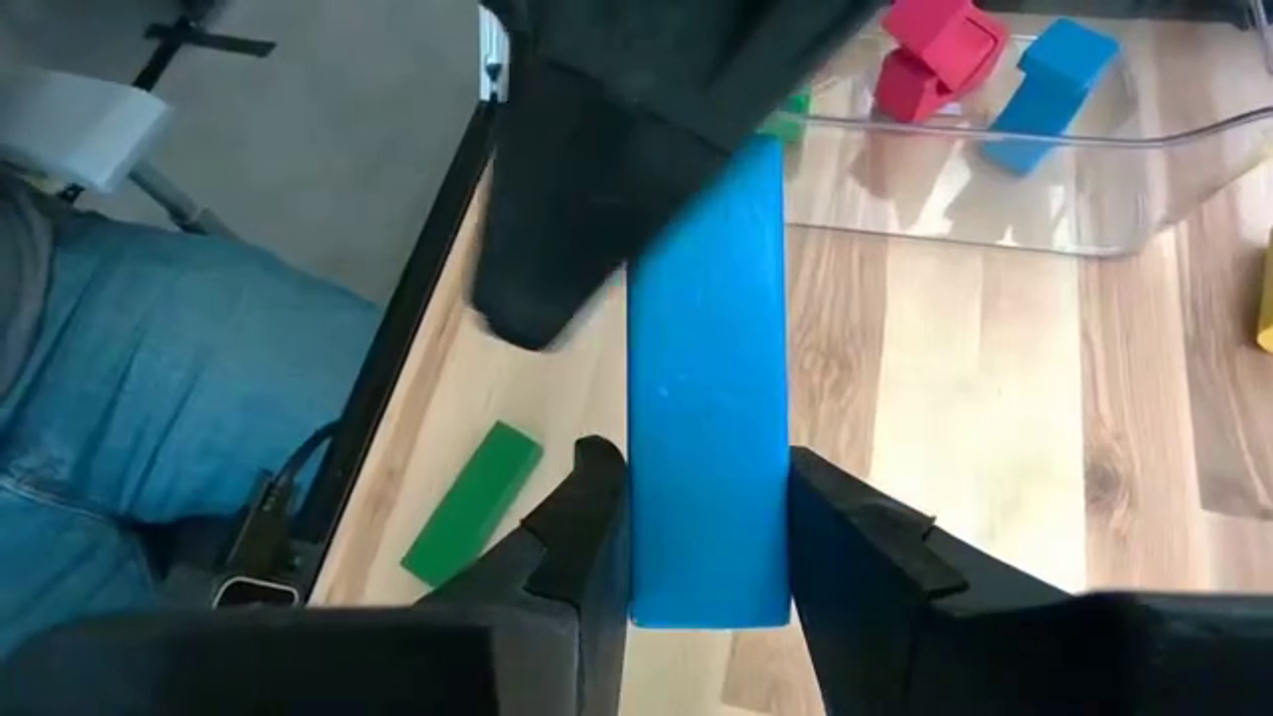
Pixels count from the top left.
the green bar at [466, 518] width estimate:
25mm
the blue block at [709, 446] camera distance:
98mm
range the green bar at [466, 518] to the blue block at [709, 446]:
209mm
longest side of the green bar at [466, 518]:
73mm
